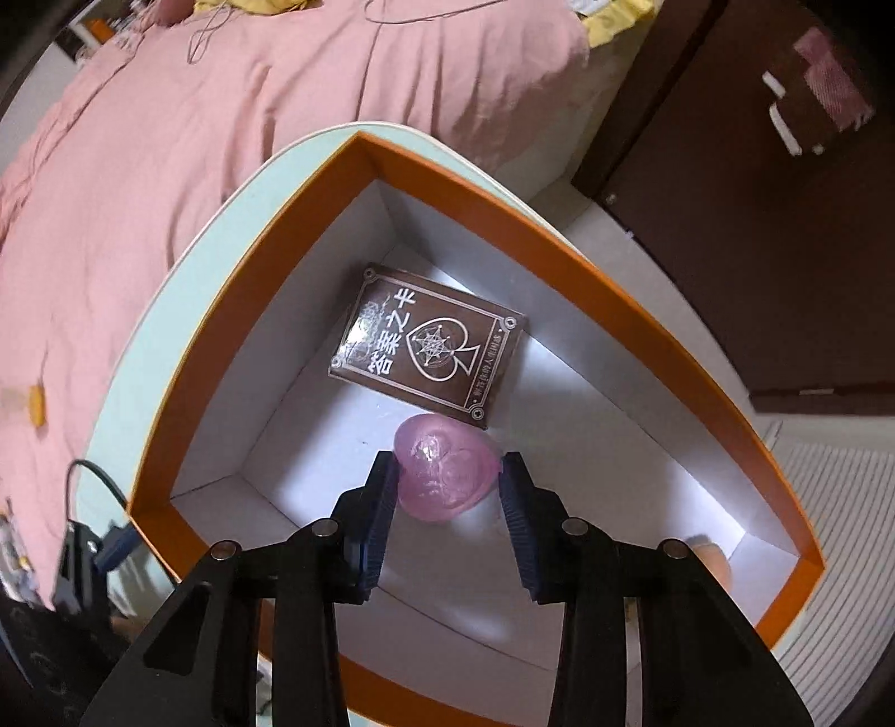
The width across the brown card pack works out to 0.055 metres.
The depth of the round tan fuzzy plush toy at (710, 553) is 0.118 metres.
